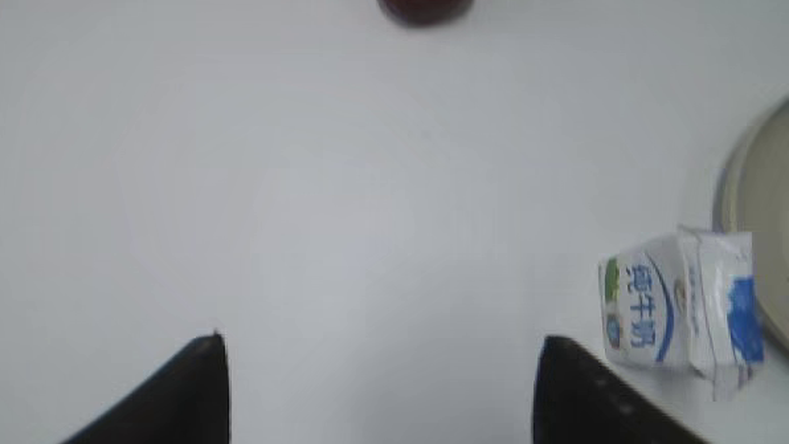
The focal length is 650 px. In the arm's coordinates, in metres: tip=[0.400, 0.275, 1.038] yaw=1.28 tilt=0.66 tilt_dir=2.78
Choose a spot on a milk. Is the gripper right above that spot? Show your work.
Milk: pixel (679, 313)
Spot straight below the gripper: (346, 406)
Gap right in the image ~ 0.132 m
Gap up in the image ~ 0.036 m
Image right, in the arm's axes = (cos(yaw), sin(yaw)) = (cos(1.28), sin(1.28)) = (0.287, 0.958)
Image up, in the arm's axes = (-sin(yaw), cos(yaw)) = (-0.958, 0.287)
Move = gap right * image right + gap up * image up = 0.132 * (0.287, 0.958) + 0.036 * (-0.958, 0.287) = (0.003, 0.137) m
Target = tip + move = (0.400, 0.275) + (0.003, 0.137) = (0.403, 0.412) m
Distance to move = sqrt(0.003**2 + 0.137**2) = 0.137 m
Lined up (within 0.02 m)? 0.137 >= 0.02, so no
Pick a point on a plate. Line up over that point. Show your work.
Plate: pixel (745, 172)
Spot straight below the gripper: (346, 406)
Gap right in the image ~ 0.222 m
Gap up in the image ~ 0.130 m
Image right, in the arm's axes = (cos(yaw), sin(yaw)) = (cos(1.28), sin(1.28)) = (0.287, 0.958)
Image up, in the arm's axes = (-sin(yaw), cos(yaw)) = (-0.958, 0.287)
Move = gap right * image right + gap up * image up = 0.222 * (0.287, 0.958) + 0.130 * (-0.958, 0.287) = (-0.061, 0.250) m
Target = tip + move = (0.400, 0.275) + (-0.061, 0.250) = (0.339, 0.525) m
Distance to move = sqrt((-0.061)**2 + 0.250**2) = 0.257 m
Lined up before the move (within 0.02 m)? 0.257 >= 0.02, so no
